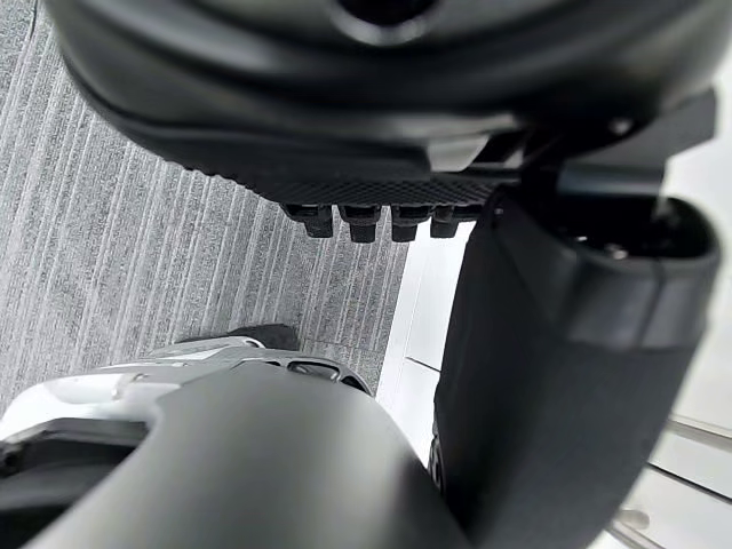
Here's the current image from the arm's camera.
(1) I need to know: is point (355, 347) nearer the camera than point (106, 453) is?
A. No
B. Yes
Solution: A.
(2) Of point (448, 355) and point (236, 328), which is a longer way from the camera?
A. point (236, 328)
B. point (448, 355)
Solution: A.
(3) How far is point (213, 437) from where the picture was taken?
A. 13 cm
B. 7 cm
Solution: B.
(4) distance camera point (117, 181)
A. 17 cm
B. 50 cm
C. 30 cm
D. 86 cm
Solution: B.
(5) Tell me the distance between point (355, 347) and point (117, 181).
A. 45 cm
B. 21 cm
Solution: A.
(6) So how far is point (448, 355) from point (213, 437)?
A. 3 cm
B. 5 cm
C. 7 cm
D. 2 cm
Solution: B.
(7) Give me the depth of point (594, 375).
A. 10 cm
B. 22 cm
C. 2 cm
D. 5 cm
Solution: D.
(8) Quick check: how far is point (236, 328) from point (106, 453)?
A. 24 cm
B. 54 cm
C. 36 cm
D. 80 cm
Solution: B.
